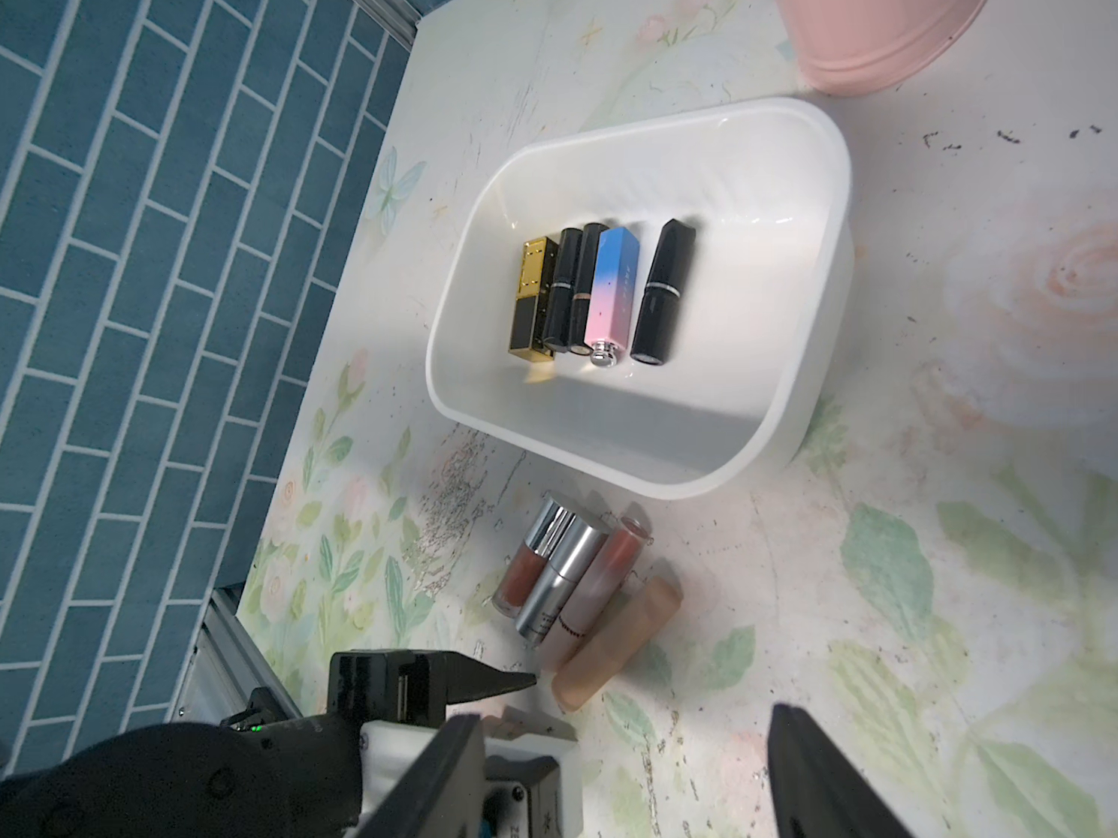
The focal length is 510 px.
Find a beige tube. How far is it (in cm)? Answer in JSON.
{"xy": [618, 637], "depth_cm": 26.2}
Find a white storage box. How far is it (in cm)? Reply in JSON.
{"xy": [742, 326], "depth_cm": 27.6}
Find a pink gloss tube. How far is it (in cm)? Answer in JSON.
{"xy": [606, 577], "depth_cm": 27.6}
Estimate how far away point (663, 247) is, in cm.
29.4
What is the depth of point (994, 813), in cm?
17.7
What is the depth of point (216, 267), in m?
0.582
